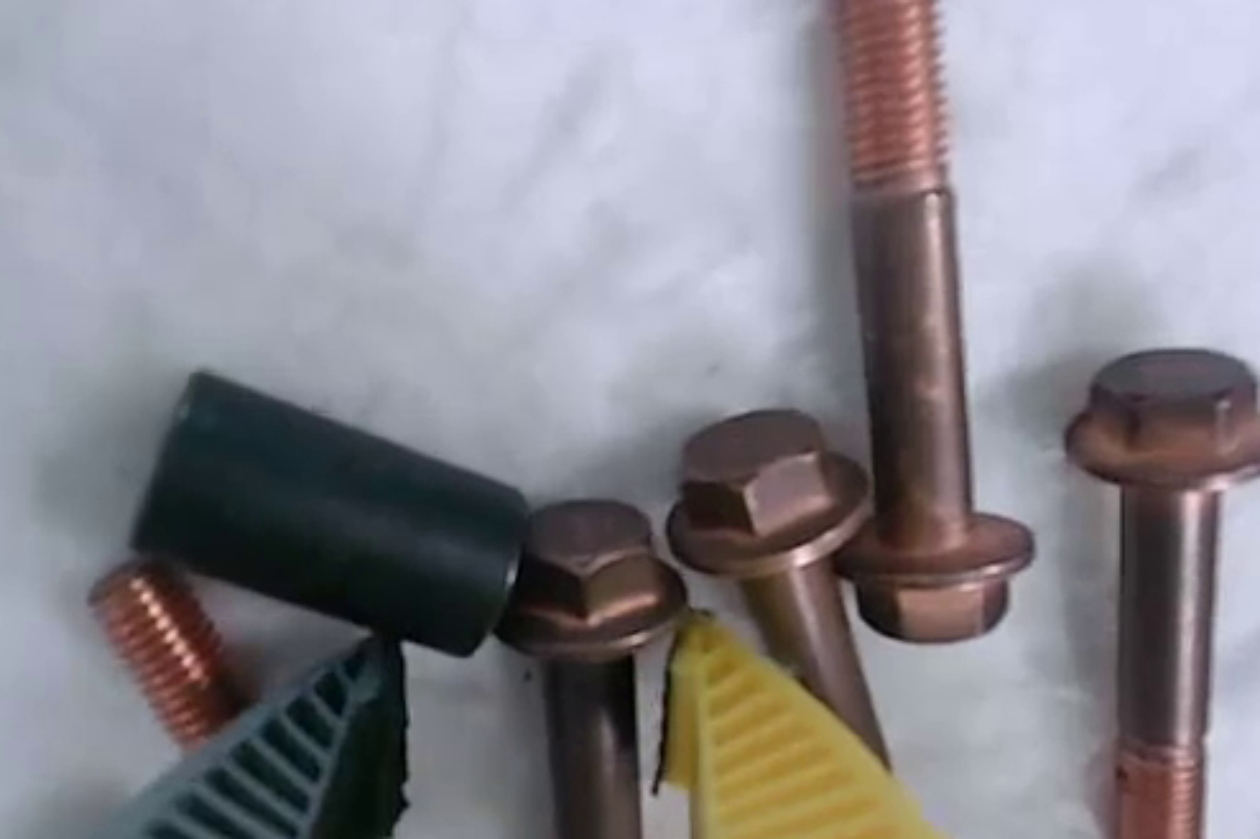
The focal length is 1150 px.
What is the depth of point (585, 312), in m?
0.125
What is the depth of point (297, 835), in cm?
9.5
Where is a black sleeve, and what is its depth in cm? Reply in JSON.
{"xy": [325, 511], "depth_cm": 10.9}
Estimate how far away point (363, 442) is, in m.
0.113
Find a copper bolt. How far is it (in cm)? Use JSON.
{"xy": [593, 735], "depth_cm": 12.6}
